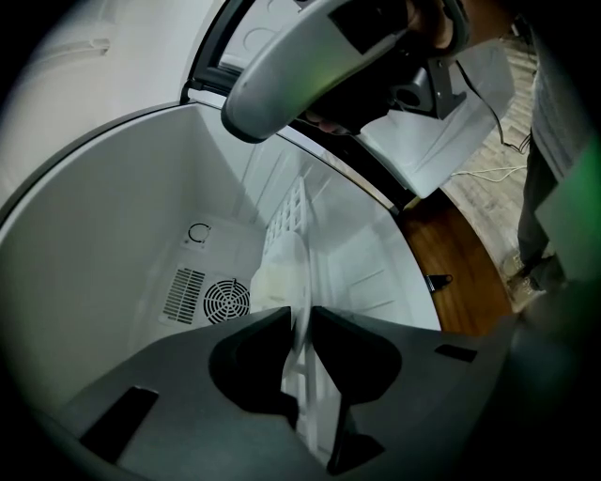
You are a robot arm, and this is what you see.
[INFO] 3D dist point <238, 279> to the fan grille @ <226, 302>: 0.05 m
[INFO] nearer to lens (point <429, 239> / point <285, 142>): point <285, 142>
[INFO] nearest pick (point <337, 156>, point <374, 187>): point <337, 156>
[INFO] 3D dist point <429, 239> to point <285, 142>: 0.36 m
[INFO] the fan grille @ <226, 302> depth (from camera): 0.22 m
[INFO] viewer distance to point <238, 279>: 0.25 m
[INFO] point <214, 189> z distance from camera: 0.24 m
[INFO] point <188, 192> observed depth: 0.22 m
